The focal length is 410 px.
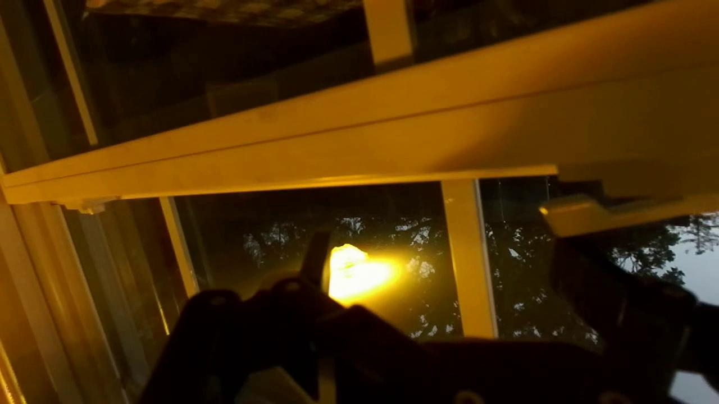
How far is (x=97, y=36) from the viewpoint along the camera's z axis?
276mm

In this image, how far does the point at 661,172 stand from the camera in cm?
9.6

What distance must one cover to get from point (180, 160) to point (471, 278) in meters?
0.159

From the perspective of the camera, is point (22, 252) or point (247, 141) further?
point (22, 252)

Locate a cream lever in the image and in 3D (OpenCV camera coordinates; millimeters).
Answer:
(573, 216), at (60, 4, 117)

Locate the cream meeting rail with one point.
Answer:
[336, 141]

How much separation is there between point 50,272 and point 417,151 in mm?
555

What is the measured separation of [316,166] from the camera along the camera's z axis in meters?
0.157

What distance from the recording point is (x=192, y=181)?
0.704 ft

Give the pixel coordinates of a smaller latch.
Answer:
(85, 205)

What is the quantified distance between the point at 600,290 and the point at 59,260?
1.916 ft

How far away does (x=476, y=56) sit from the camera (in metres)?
0.110

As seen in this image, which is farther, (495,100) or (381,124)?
(381,124)

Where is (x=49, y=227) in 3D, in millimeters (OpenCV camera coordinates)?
(-377, 29, 497)

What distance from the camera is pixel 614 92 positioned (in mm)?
93

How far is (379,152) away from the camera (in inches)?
5.40

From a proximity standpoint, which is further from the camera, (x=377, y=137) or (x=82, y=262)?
(x=82, y=262)

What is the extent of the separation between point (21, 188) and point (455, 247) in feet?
1.511

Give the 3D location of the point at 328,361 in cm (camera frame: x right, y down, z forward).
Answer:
(-0.8, 3.7, 9.6)

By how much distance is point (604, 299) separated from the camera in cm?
12.8
